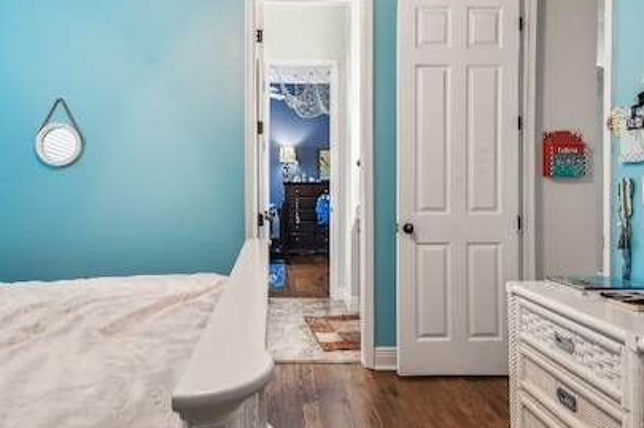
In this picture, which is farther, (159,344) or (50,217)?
(50,217)

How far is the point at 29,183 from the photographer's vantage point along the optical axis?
276 centimetres

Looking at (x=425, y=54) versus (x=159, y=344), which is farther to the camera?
(x=425, y=54)

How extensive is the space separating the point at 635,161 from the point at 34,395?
2.05m

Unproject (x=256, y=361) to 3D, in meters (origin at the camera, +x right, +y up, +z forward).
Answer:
(-0.09, -0.20, 0.68)

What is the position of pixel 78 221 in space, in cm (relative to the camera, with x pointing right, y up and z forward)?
(-143, -4, 281)

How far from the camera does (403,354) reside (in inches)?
116

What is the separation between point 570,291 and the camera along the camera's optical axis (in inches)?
77.4

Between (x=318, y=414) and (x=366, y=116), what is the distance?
1.64 m

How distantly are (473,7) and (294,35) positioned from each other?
216 cm

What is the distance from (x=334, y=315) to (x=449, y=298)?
1449 millimetres

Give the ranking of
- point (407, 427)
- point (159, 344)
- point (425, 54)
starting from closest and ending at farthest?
point (159, 344)
point (407, 427)
point (425, 54)

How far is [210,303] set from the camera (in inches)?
61.5

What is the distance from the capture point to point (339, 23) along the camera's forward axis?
4.58 m

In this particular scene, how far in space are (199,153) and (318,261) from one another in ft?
13.9

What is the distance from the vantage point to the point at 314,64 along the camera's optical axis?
459cm

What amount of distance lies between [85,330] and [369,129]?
81.1 inches

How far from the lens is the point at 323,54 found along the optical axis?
4.59m

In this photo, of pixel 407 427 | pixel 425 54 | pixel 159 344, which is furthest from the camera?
pixel 425 54

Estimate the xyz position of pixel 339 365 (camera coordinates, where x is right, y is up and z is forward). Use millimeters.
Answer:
(97, -909, 3106)

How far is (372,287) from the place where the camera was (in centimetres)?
304

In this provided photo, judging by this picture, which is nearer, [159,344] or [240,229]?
[159,344]

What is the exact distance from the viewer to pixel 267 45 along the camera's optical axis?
15.0ft
